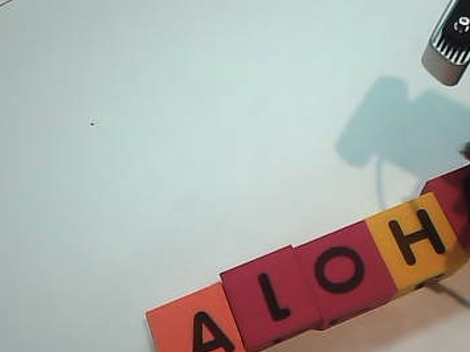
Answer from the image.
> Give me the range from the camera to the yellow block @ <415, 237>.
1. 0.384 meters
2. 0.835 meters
1. 0.384 meters
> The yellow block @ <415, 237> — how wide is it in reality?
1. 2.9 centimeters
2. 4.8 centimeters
2. 4.8 centimeters
